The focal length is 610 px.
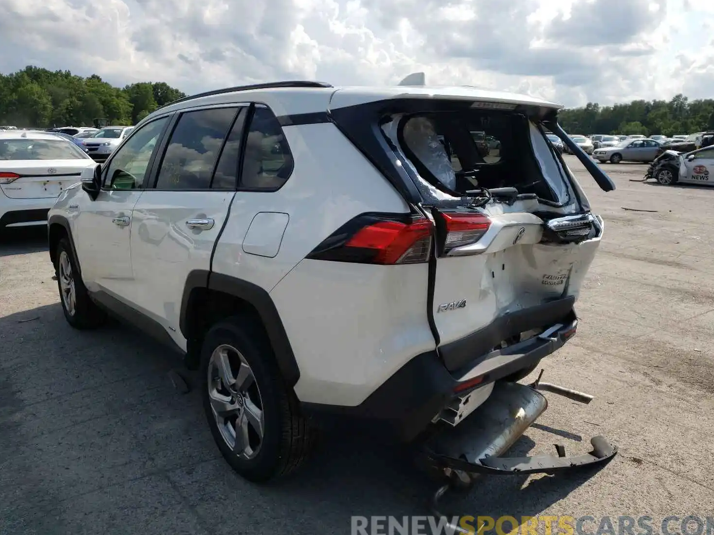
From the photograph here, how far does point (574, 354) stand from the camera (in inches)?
195

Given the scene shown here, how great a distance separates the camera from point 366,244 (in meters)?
2.42

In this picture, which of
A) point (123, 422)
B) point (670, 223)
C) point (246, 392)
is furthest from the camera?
point (670, 223)

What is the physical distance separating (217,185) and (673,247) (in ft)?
27.1

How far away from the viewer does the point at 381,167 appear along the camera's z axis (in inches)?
98.7

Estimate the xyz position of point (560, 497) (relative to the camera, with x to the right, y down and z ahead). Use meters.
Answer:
(1.03, 1.16, 3.06)

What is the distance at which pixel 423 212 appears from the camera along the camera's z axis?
2.44 meters

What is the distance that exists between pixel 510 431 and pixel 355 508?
2.89 feet

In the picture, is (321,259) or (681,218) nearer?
(321,259)

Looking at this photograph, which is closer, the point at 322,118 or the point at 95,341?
the point at 322,118

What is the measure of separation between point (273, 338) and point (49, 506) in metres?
1.42

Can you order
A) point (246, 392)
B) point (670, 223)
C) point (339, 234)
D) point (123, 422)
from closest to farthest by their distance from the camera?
point (339, 234) < point (246, 392) < point (123, 422) < point (670, 223)

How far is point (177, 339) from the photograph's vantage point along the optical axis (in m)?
3.65

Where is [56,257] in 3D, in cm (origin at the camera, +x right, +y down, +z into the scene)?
(-279, -10, 569)

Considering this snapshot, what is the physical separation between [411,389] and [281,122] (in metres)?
1.42

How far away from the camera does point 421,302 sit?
2488 millimetres

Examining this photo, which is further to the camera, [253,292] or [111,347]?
[111,347]

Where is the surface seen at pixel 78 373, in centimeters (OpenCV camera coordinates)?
(-207, 79, 455)

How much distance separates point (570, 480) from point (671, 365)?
2010 mm

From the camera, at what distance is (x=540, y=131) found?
3.56 metres

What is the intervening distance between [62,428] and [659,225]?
10936mm

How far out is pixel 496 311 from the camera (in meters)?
2.83

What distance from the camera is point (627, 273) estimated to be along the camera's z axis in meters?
7.66
